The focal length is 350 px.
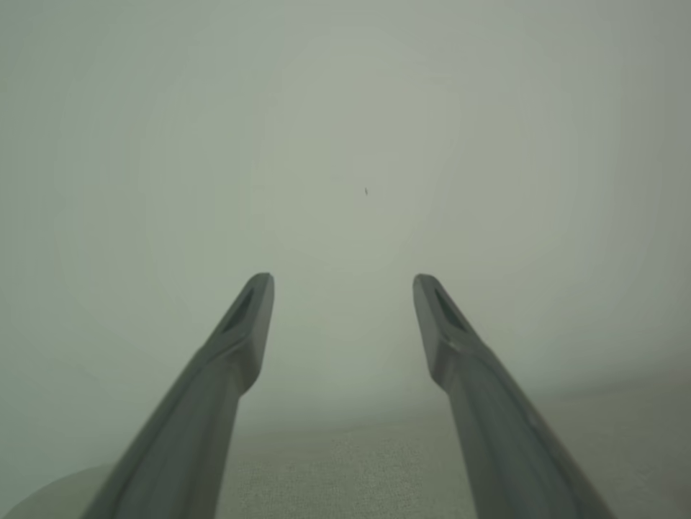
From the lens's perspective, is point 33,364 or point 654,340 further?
point 654,340

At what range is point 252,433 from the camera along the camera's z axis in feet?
1.702

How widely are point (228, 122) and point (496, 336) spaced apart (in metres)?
0.491

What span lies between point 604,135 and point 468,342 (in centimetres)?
56.6

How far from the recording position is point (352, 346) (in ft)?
1.676

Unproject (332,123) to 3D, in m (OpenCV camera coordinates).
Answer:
(-0.017, -0.170, 0.438)

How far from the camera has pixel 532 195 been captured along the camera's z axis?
0.499 metres

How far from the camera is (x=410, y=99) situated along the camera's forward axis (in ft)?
1.463

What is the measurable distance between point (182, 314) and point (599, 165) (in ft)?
2.056

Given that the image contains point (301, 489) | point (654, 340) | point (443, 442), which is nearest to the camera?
point (301, 489)

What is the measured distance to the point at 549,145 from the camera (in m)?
0.486

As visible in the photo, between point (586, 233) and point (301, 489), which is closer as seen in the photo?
point (301, 489)

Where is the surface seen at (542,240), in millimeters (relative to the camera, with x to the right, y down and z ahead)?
(289, -28, 517)

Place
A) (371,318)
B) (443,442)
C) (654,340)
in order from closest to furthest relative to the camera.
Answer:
(443,442), (371,318), (654,340)

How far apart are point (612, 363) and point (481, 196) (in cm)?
39.1

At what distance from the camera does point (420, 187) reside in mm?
473

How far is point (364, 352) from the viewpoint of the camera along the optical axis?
516 mm

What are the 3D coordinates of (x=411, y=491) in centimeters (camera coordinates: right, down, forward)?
(6.0, 21.1, 30.4)

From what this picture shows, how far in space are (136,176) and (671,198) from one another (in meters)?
0.769

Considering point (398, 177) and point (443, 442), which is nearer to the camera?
point (443, 442)

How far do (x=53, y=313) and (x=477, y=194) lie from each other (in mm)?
601

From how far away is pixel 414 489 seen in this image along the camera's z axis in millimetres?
306

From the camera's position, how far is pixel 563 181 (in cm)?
50.1
